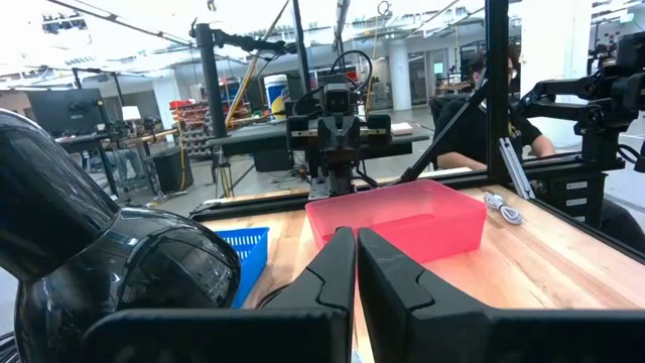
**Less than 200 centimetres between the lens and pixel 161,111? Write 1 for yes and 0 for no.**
0

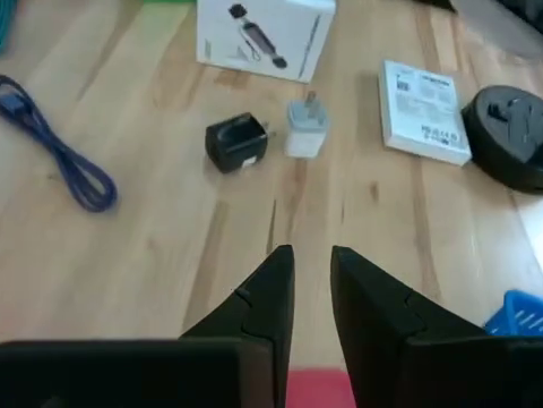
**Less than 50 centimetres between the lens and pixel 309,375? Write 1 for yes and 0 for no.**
1

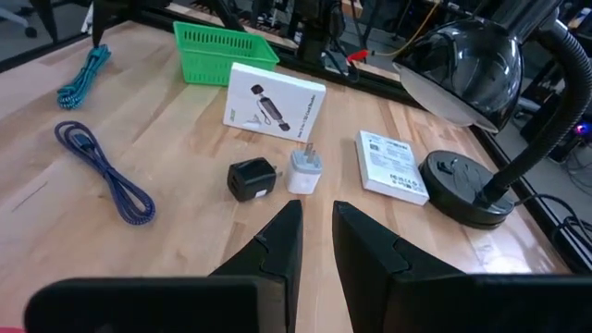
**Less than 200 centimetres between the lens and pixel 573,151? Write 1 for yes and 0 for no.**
0

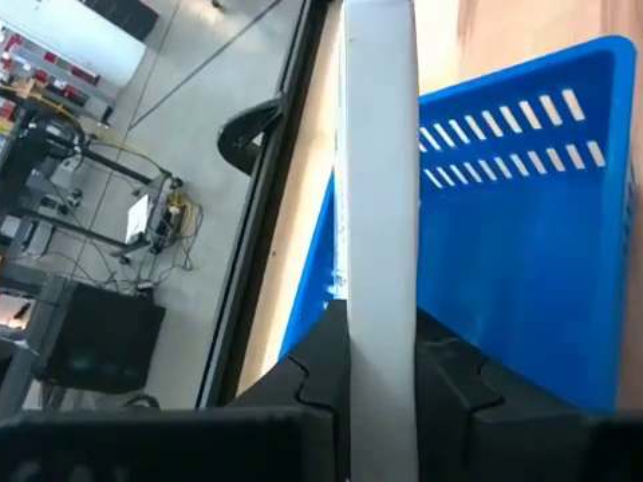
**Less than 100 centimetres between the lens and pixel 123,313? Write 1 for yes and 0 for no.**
0

